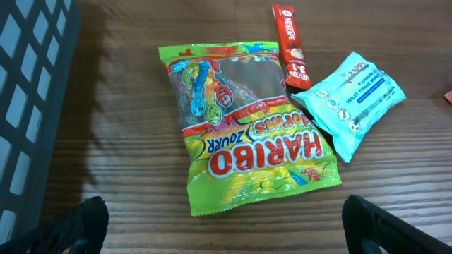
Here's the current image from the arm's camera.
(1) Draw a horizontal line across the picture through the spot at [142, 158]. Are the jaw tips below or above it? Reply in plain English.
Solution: The jaw tips appear below the spot at [142, 158] in the picture.
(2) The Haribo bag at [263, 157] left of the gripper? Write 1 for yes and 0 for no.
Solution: 0
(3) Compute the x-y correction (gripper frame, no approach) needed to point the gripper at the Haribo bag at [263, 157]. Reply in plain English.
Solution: Aligning the claw with the Haribo bag at [263, 157] in the gripper's own frame takes 3.1 cm right and 3.7 cm down.
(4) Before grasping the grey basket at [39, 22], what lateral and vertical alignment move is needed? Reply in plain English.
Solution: Shift it 15.6 cm left and 6.8 cm up.
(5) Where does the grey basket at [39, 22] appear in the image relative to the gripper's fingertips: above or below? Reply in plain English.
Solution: In the image, the grey basket at [39, 22] is above the gripper's fingertips.
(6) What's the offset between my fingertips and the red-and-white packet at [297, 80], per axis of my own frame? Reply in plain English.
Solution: You'd move 8.1 cm right, 0.6 cm up and 18.7 cm forward.
